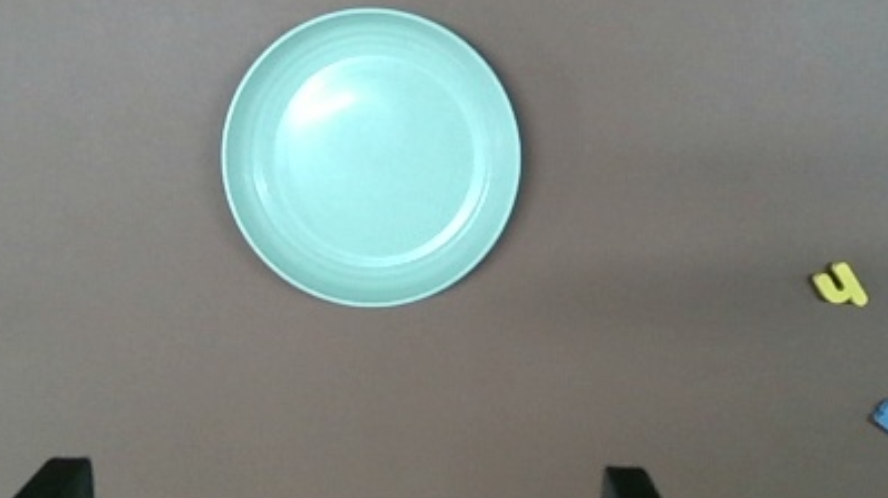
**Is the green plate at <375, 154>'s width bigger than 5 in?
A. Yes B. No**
A

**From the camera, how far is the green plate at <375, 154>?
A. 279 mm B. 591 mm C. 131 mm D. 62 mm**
B

